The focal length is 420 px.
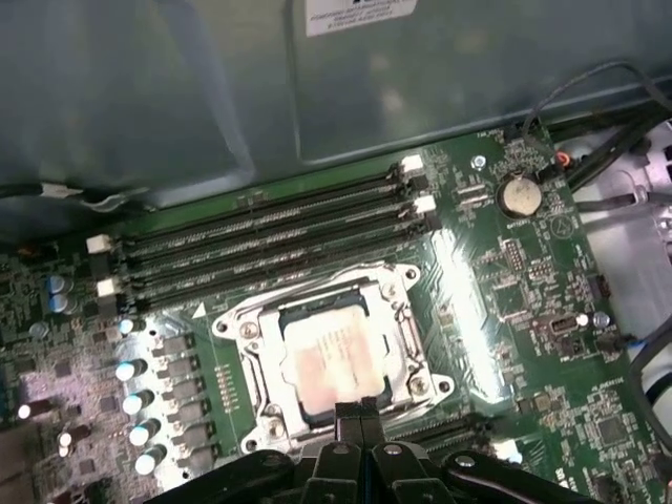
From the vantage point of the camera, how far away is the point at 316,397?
188 mm

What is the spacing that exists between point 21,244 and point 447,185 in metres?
0.21

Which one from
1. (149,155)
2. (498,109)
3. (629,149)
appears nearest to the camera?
(149,155)

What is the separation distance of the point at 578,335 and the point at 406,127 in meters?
0.13

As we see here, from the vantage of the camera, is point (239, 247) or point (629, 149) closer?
point (239, 247)

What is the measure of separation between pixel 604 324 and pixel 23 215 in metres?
0.27

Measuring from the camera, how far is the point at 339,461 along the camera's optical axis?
103mm

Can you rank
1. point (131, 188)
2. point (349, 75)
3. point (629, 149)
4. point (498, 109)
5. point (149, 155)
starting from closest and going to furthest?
point (349, 75) < point (149, 155) < point (131, 188) < point (498, 109) < point (629, 149)

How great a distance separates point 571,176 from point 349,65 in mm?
161

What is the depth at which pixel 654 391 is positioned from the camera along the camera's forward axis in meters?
0.21

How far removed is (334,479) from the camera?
0.09 metres

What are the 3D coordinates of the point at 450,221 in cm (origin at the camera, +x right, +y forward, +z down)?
(5.9, 21.2, -1.8)

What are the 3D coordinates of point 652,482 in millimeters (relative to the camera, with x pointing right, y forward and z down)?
(154, 199, 109)

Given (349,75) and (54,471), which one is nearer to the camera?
(349,75)

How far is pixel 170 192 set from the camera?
19.7 cm

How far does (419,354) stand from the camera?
0.641 ft

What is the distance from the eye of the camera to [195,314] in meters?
0.20

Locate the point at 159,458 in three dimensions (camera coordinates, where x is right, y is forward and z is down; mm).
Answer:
(-78, 185, 90)

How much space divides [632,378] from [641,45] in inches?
5.87

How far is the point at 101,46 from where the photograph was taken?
9.8cm

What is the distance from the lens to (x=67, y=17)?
3.48 inches

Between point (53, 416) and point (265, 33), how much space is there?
18.8 centimetres

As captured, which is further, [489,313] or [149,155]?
[489,313]
